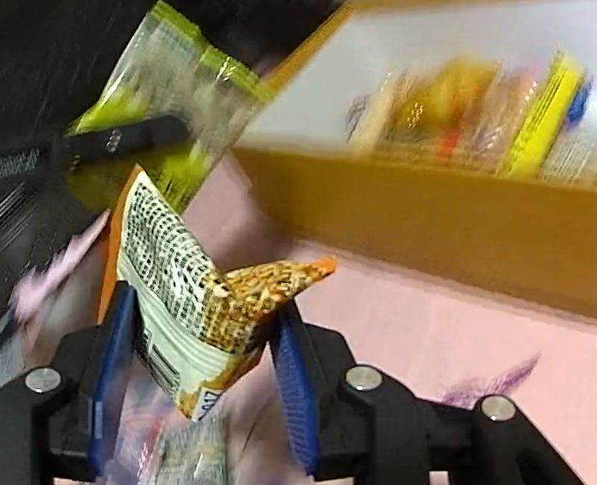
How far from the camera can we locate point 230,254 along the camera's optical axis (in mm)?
436

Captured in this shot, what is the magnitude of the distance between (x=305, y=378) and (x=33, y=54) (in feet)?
1.740

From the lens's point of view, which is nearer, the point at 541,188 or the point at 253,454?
the point at 541,188

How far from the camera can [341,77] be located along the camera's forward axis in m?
0.454

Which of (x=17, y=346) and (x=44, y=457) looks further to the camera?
(x=17, y=346)

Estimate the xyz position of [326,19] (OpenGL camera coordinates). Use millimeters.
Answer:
(46, 283, -539)

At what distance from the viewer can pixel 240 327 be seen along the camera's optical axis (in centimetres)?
9.9

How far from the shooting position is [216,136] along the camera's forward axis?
233mm

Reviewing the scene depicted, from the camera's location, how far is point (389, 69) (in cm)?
47.9

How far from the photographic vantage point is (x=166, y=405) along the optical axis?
0.340 meters

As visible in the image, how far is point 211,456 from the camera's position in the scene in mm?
294

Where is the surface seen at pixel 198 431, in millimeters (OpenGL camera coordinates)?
(-67, -141, -311)

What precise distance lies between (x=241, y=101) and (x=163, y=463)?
0.850 feet

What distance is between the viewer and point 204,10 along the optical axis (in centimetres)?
59.4

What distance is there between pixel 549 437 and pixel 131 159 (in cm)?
27.3

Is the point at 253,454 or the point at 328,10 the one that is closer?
the point at 253,454

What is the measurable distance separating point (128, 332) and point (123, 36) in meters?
0.537

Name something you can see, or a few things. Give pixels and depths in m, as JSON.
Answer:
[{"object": "small snack packet", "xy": [188, 465], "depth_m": 0.293}, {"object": "pink floral tablecloth", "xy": [545, 405], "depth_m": 0.227}]
